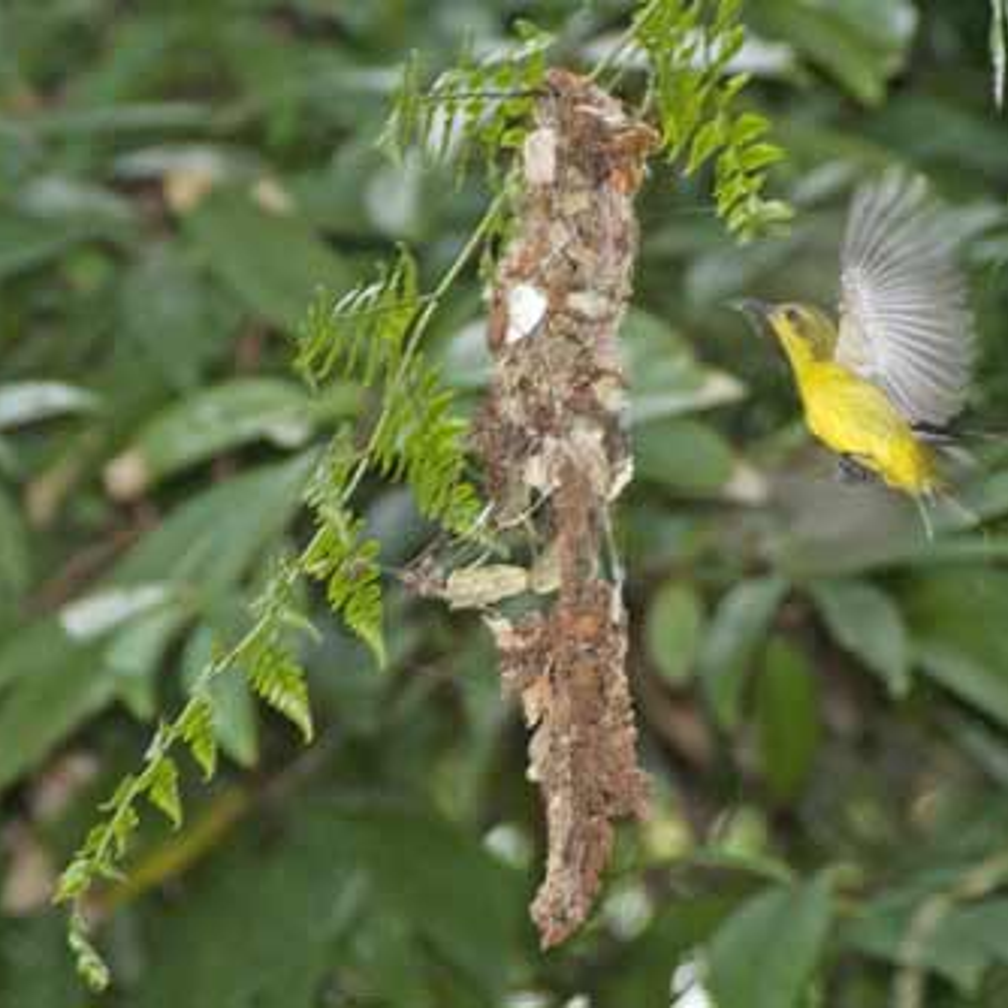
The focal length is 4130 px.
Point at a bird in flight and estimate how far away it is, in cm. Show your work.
Pixel: (885, 342)
Edges: (879, 478), (891, 173)
Apparent span = sqrt((891 - 879)^2 + (478 - 173)^2) = 305 px
True span: about 7.3 cm
Depth = focal length * true span / apparent span = 4130 * 7.3 / 305 = 98.8 cm
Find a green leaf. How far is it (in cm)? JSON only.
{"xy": [76, 668], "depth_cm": 147.8}
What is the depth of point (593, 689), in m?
0.847
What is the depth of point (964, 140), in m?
1.787
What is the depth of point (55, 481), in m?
1.689
